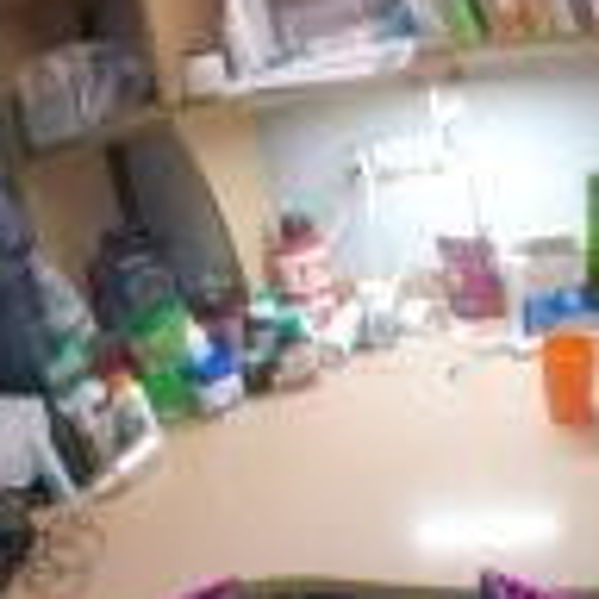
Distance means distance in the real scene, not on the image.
est. distance pixel (102, 134) to pixel (196, 321): 36 cm
the wooden desk near (408, 489) camera distance: 57 cm
pixel (489, 514) camera depth: 49 cm
